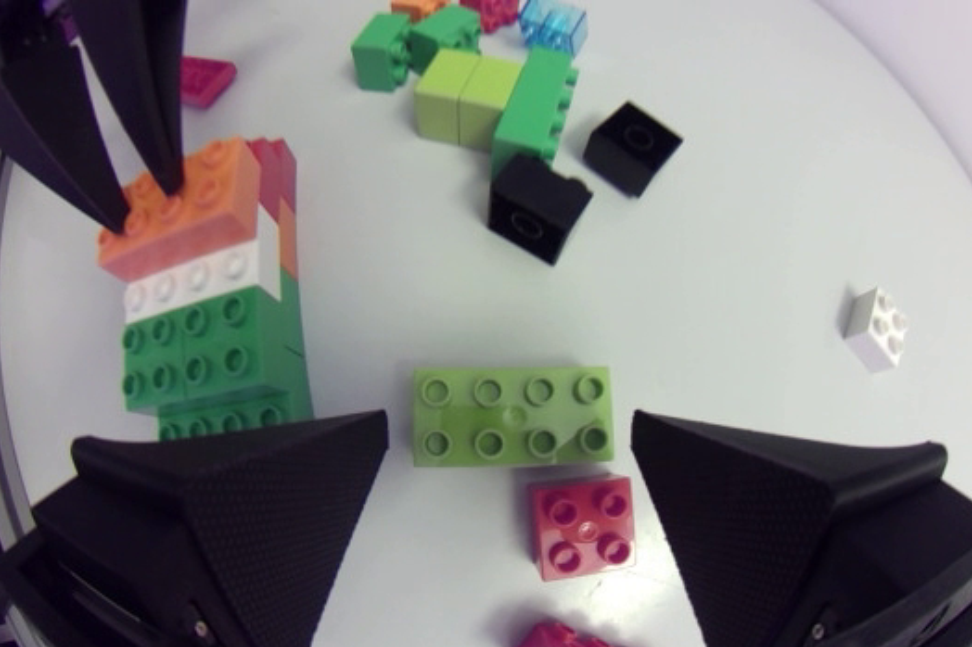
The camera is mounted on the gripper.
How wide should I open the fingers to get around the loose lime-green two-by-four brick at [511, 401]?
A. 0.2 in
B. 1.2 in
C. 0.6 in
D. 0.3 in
B
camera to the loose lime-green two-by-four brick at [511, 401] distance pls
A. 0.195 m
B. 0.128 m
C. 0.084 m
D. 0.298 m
B
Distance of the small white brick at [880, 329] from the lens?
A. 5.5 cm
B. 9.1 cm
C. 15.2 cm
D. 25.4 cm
C
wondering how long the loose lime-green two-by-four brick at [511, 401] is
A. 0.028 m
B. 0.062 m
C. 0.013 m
B
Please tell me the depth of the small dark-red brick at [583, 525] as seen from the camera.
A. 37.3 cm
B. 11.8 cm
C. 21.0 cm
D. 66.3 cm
B
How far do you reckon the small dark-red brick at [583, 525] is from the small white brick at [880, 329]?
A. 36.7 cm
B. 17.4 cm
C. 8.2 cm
B
